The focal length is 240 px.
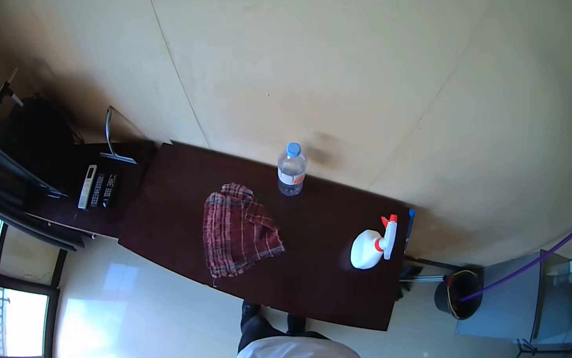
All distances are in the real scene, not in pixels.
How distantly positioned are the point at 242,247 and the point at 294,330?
800 millimetres

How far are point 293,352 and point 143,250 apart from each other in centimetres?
53.2

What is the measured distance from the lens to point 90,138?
2.886 feet

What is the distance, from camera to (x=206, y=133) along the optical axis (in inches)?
27.83

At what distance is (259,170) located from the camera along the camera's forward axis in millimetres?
833

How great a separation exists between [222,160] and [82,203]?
2.046 ft

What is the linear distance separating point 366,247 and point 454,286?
112.1 centimetres

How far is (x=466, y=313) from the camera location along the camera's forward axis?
41.01 inches

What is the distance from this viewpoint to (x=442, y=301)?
117.3 centimetres

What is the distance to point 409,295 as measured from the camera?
1.24m

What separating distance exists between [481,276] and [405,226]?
103.0cm

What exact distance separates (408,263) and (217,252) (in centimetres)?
122.5

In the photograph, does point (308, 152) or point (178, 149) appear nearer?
point (308, 152)

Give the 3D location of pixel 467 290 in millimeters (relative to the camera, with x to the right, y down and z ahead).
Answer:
(1137, 672, 1071)

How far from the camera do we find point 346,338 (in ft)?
3.56

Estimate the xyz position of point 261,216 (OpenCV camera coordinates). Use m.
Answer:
(-0.067, 0.104, 0.672)

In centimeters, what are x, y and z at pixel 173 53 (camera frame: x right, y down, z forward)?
(-24.1, -27.4, 43.5)

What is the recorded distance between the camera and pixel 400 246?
26.38 inches

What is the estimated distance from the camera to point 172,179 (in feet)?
2.51

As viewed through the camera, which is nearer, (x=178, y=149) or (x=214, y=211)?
(x=214, y=211)
